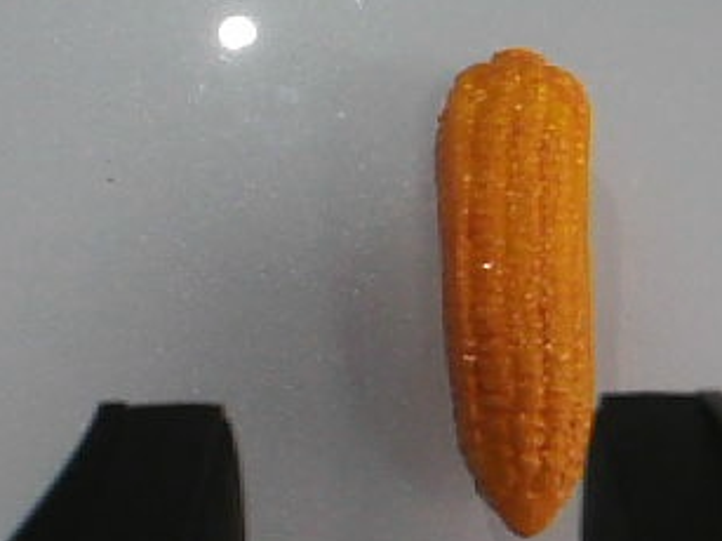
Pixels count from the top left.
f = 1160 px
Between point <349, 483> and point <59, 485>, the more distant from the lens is point <349, 483>.
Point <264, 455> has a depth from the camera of 348 mm.
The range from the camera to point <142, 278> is 369 mm.
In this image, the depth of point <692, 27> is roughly 379 mm.
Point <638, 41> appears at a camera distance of 379 mm.
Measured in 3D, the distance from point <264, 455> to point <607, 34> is 176 mm.
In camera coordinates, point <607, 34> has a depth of 381 mm.
